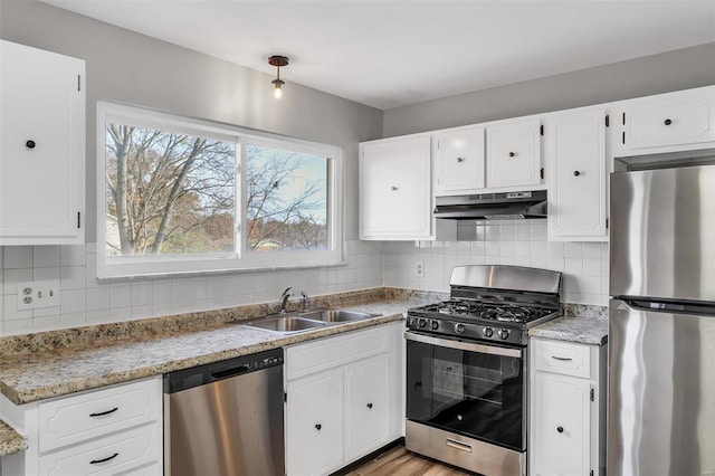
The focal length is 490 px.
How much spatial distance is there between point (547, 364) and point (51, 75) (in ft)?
9.12

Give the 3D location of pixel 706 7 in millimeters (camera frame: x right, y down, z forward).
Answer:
(1646, -1088, 2295)

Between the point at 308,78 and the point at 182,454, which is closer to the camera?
the point at 182,454

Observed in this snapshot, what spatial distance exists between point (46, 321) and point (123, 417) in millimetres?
697

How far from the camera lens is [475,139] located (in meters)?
3.31

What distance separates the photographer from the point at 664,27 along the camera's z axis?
2520 mm

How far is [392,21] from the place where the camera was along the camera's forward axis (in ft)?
8.02

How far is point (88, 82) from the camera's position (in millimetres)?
2396

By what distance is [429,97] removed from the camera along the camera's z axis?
150 inches

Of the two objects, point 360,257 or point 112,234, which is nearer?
point 112,234

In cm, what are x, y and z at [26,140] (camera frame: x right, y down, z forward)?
(-130, -38, 191)

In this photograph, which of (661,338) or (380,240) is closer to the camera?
(661,338)

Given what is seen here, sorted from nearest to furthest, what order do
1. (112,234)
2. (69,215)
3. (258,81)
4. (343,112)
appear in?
1. (69,215)
2. (112,234)
3. (258,81)
4. (343,112)

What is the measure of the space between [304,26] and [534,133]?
1550mm

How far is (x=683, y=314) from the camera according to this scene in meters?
2.16

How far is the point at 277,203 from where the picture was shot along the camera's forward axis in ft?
11.4

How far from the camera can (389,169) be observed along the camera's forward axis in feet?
12.4

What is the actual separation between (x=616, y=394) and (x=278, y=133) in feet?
8.28

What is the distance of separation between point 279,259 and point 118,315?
117cm

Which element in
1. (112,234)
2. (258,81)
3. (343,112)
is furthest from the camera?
(343,112)

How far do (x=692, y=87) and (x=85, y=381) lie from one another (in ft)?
11.1

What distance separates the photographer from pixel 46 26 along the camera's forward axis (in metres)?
2.25

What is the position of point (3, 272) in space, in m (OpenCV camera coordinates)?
(-1.54, 0.15, 2.12)
